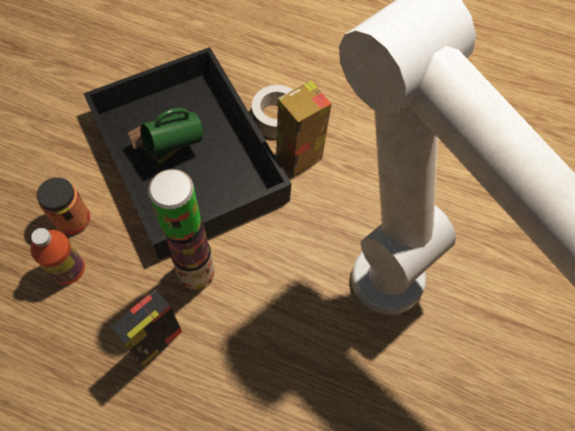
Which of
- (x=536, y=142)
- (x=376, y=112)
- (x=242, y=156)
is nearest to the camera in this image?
(x=536, y=142)

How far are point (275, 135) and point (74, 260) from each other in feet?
1.646

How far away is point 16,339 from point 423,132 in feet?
2.755

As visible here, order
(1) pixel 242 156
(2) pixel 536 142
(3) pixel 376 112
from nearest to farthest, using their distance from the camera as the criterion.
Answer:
(2) pixel 536 142, (3) pixel 376 112, (1) pixel 242 156

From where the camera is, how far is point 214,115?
1.338 m

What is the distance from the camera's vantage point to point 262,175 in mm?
1274

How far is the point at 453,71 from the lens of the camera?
0.658 metres

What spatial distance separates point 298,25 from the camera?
1.473 meters

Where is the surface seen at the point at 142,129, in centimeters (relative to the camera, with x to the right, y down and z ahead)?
(-30.0, -17.8, 120.8)

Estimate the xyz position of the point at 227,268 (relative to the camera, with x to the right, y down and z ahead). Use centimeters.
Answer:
(-12.2, 10.8, 117.9)

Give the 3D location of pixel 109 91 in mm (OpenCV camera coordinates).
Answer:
(-391, -273, 1281)

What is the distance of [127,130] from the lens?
1.312m

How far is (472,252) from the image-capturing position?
1215mm

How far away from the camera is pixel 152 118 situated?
52.32 inches

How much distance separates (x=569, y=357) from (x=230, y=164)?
78.5 cm

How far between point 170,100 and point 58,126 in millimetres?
256

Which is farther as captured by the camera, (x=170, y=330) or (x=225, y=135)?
(x=225, y=135)

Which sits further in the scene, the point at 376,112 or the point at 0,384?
the point at 0,384

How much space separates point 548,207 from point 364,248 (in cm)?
41.2

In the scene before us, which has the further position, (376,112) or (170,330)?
(170,330)

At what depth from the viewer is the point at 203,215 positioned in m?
1.227

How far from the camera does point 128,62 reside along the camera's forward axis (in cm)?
140.0

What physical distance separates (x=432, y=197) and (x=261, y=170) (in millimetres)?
491
